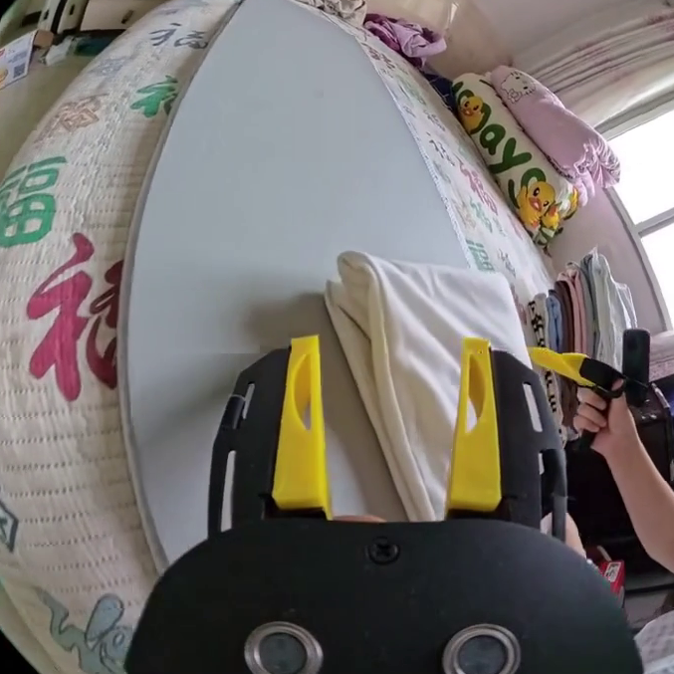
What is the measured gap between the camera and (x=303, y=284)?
0.208 meters

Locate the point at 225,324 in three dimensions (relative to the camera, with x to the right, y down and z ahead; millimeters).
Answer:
(-68, -7, 165)

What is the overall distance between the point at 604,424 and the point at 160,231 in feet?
1.660

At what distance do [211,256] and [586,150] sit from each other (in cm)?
131.0

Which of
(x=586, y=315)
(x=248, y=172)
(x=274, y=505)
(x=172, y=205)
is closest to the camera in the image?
(x=274, y=505)

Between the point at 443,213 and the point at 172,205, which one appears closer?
the point at 172,205

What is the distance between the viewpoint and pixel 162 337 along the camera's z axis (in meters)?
0.141

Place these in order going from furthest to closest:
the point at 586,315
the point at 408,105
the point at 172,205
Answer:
the point at 408,105, the point at 586,315, the point at 172,205

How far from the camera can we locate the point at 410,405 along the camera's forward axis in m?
0.188

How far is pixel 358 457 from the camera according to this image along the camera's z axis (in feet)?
0.597

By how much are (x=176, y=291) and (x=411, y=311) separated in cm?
15.9

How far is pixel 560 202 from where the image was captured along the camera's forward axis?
0.853m

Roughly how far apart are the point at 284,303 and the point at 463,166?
2.726 feet

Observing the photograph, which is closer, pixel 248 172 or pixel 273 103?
pixel 248 172

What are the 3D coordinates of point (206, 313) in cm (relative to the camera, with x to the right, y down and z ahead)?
(-7.9, -1.4, 16.0)

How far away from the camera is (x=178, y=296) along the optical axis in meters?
0.152

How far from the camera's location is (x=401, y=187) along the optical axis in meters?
0.359

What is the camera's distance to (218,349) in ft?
0.519

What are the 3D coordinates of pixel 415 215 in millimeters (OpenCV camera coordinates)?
(105, -169, 354)

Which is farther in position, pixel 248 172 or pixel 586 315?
pixel 586 315

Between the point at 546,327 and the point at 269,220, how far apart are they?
2.202 feet

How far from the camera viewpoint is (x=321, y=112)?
32.0cm

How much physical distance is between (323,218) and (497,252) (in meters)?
0.524
